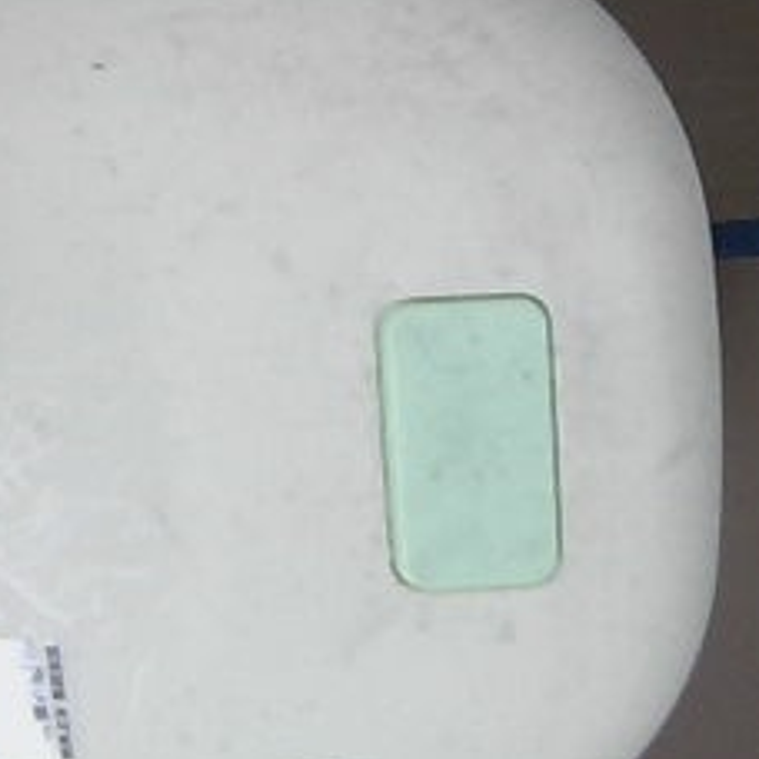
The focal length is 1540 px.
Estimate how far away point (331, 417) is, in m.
0.227
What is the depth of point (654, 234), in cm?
22.8
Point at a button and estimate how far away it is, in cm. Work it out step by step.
Pixel: (467, 444)
Opposite edges: (462, 298), (477, 591)
Apparent span = sqrt((477 - 462)^2 + (591 - 298)^2) = 293 px
Actual span: about 4.4 cm
Distance from the camera = focal length * actual span / apparent span = 1540 * 4.4 / 293 = 23.1 cm
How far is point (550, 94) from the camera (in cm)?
22.3
